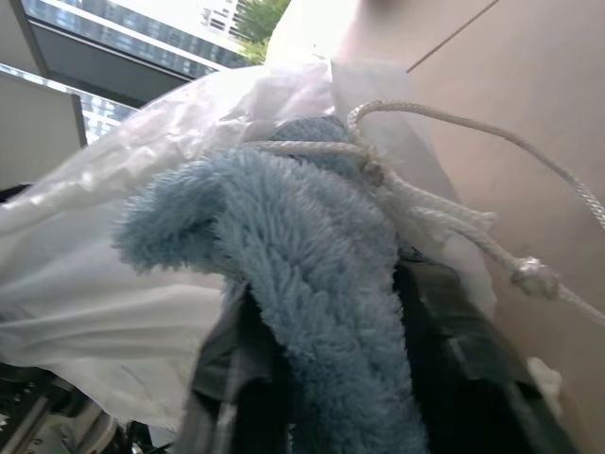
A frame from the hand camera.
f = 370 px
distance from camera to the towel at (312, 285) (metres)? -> 0.059 metres
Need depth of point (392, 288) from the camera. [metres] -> 0.066 metres
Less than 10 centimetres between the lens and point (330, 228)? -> yep
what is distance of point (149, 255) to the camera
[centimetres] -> 7.1 centimetres
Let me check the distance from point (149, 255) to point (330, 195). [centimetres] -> 3.6 centimetres
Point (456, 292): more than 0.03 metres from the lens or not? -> yep
